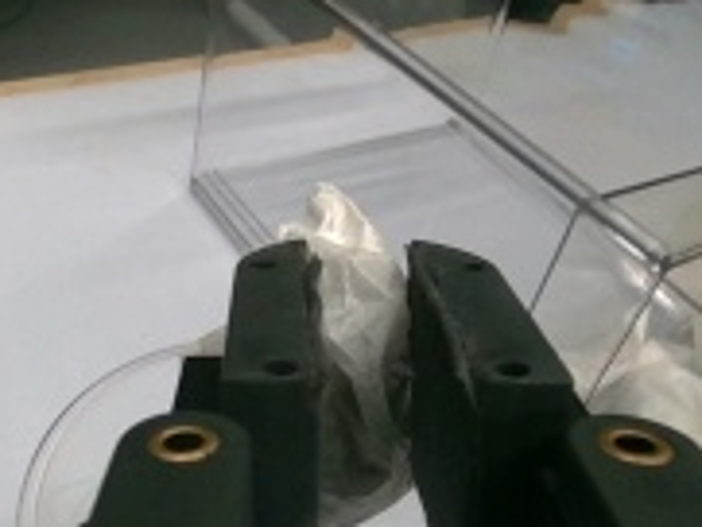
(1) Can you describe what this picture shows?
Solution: A dark gripper has its two jaws around a crumpled whitish item, with a clear plastic box on a white surface behind it.
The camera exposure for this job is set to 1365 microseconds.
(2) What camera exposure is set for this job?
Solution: The camera exposure is set to 1365 microseconds.
(3) How far does the camera sit from the point at (195,505)? Use a full sentence.
Solution: The image puts the point at (195,505) at a depth of 6.1 centimeters.
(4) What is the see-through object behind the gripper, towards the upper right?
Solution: A clear plastic box or container
(5) Please report the distance between the lens and the point at pixel (347,315). Use a full sentence.
Solution: The estimated depth of the point at pixel (347,315) from the camera is 10.1 centimeters.
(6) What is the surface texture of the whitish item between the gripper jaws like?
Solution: Crinkled and wrinkled
(7) please estimate depth for the point at (665,257)
Tell me briefly.
Solution: The point at (665,257) sits 17.2 centimeters from the camera.
